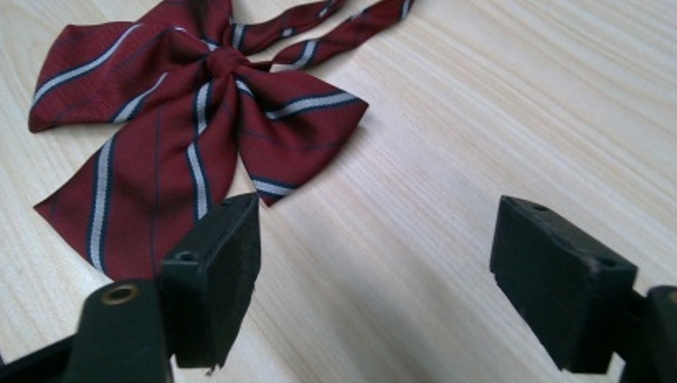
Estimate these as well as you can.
How far is pixel [336, 307] from me, looking through this camera?
13.1 centimeters
So how far away from us is pixel [671, 106] in this picture?
15.6 centimeters
Who is nearer to the camera, pixel [481, 360] or the table at [502, 98]?
Pixel [481, 360]
Distance from camera: which is greater, pixel [137, 226] or pixel [202, 355]?
Pixel [137, 226]
The table at [502, 98] from pixel [336, 307], distance?
11.7 centimeters
the depth at pixel [142, 40]?
16.8 centimeters
I'd like the distance from the camera to pixel [360, 160].
15.3 centimeters
How long would a straight line from pixel [671, 106] to pixel [137, 226] be?
23.3 centimeters
